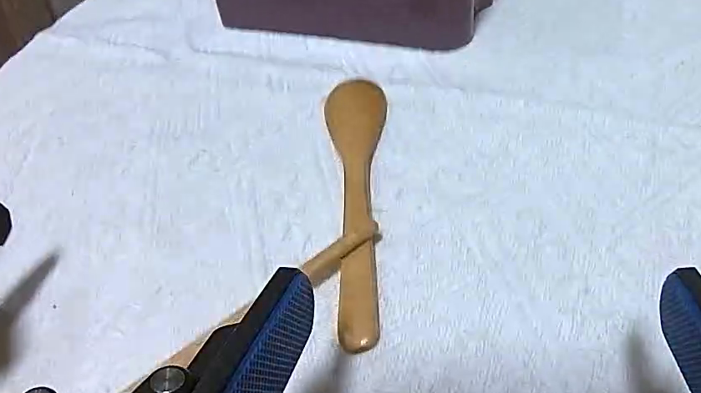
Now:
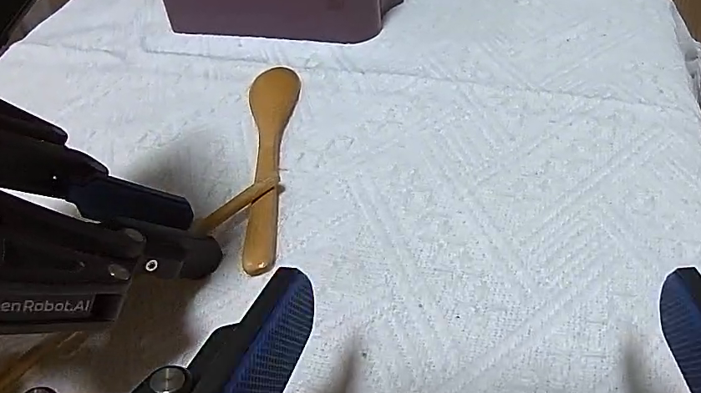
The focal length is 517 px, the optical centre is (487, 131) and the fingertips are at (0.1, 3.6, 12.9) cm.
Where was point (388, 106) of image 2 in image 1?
[497, 134]
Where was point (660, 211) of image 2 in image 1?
out of view
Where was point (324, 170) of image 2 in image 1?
[430, 214]
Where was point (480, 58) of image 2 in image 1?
[594, 79]
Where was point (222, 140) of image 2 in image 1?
[295, 168]
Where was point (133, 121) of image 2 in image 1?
[181, 136]
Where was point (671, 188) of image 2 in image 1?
out of view
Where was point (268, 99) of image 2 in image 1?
[351, 119]
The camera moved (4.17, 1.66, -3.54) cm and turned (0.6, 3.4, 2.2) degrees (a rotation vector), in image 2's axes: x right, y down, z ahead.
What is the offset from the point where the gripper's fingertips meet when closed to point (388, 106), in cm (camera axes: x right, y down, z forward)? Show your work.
In image 1: (497, 134)
Lens distortion: small
With the camera's turn undone = (497, 134) rotated by (-0.6, -3.4, -2.2) degrees = (467, 140)
Disparity in x = 467 - 388 = 79 px
Pixels from centre = 467 - 487 = -20 px
Depth = (focal length * move right - pixels from centre * move ahead) / disparity = (517 * 4.17 - (-20) * (-3.54)) / 79 = (2155.89 - 70.8) / 79 = 2085.09 / 79 = 26.4 cm
Right of the camera = (x - centre x) * depth / focal length = (388 - 487) * 26.4 / 517 = -5.1 cm
Down from the camera = (y - centre y) * depth / focal length = (106 - 131) * 26.4 / 517 = -1.3 cm
Offset = (right, down, depth) - fingertips = (-5.1, -1.3, 26.4) - (0.1, 3.6, 12.9) = (-5.2, -4.9, 13.5) cm
Between the fingers? no
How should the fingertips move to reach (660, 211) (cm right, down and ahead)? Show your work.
In image 1: out of view, so can't triangulate
Estimated depth: about 20.5 cm
Right of the camera: about 7.2 cm
Down from the camera: about 3.3 cm
Offset = (right, down, depth) - fingertips = (7.2, 3.3, 20.5) - (0.1, 3.6, 12.9) = (7.1, -0.3, 7.6) cm
Between the fingers? no
